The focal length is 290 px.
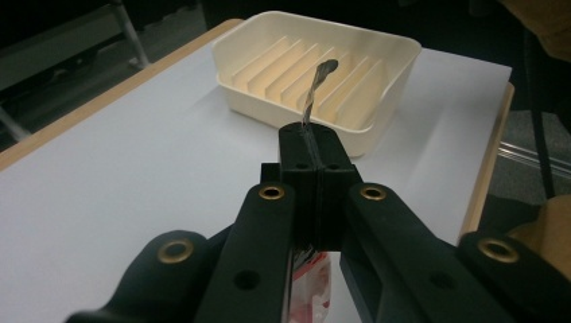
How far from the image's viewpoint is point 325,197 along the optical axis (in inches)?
3.48

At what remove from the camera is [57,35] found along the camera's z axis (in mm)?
1439

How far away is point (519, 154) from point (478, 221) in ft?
3.616

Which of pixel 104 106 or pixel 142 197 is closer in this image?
pixel 142 197

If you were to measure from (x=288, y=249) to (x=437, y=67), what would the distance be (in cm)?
50.1

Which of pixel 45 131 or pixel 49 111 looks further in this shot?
pixel 49 111

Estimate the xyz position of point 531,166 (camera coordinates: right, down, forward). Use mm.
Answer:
(936, 17, 1104)

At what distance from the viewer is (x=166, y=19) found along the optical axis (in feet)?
7.615

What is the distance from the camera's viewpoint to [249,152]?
368 mm

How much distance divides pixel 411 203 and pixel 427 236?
0.262 meters

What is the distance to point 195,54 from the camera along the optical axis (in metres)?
0.562

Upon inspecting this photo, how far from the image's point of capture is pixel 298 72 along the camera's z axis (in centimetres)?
39.1

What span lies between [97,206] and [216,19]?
1.309 m

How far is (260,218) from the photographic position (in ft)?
0.227

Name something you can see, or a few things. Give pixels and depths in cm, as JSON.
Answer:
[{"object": "tray", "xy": [396, 46], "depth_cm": 35.4}]

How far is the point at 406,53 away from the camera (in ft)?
1.150

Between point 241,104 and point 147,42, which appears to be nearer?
point 241,104

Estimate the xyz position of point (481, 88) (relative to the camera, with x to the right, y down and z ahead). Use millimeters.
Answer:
(285, -107, 423)
